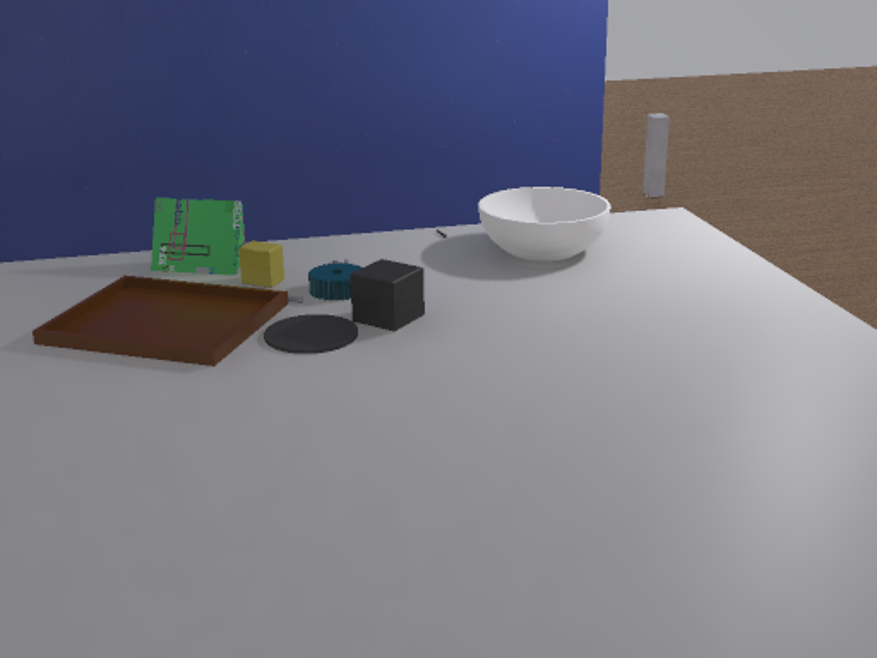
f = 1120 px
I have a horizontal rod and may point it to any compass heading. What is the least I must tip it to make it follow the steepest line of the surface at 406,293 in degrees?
90°
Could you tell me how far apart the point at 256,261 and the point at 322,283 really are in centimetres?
8 centimeters
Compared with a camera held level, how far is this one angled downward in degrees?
22°
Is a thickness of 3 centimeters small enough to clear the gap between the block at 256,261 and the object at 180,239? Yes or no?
no
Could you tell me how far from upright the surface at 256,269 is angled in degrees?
0°
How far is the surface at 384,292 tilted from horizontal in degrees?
90°
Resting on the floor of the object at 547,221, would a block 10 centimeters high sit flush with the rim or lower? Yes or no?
no
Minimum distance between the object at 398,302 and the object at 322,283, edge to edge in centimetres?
4 centimeters
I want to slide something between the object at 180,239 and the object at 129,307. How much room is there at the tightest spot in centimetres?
6 centimeters
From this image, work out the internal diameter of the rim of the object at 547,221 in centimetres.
14 centimeters
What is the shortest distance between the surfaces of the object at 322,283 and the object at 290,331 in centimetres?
5 centimeters
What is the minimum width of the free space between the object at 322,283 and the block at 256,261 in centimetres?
4 centimeters
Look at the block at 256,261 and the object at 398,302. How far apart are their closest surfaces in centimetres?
13 centimeters
